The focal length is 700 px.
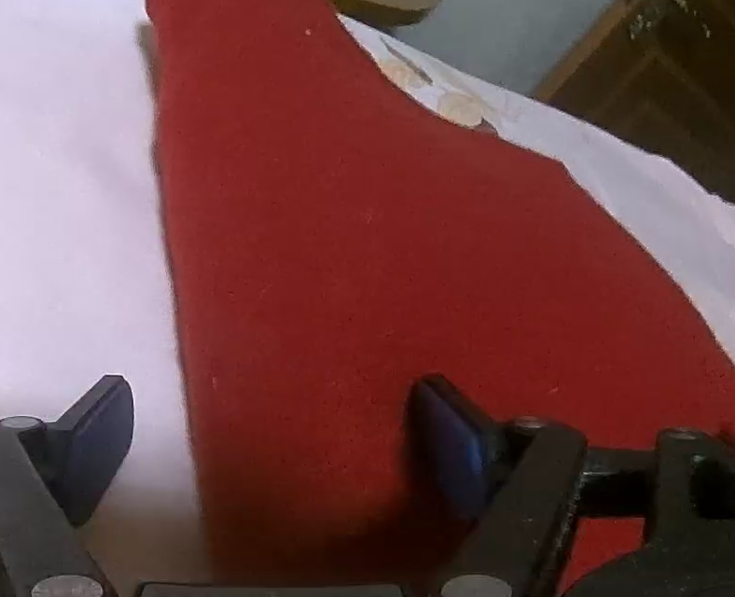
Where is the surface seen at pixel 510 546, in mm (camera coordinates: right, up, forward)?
(17, -28, 75)

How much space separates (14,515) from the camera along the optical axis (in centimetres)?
7.4

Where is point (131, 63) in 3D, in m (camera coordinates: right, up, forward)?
(-0.088, 0.088, 0.244)

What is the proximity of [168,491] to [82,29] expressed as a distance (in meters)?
0.182

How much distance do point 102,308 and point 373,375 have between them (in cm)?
7.4

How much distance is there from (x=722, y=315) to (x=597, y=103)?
42.64 inches

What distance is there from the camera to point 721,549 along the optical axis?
2.70 inches

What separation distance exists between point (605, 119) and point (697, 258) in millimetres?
1066

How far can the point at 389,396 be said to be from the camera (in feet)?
0.511

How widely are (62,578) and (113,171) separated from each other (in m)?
0.167

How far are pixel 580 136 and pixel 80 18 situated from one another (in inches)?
13.82

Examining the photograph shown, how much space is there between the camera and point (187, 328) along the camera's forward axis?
17.6 centimetres

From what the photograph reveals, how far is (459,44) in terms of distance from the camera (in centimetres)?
131.0

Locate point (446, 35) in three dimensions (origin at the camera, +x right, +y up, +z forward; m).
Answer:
(0.161, 0.499, 1.283)

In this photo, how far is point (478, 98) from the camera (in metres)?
0.384

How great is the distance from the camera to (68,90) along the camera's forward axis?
0.215m

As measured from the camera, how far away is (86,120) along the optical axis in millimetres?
213

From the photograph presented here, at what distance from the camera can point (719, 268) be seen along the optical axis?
49.7 centimetres
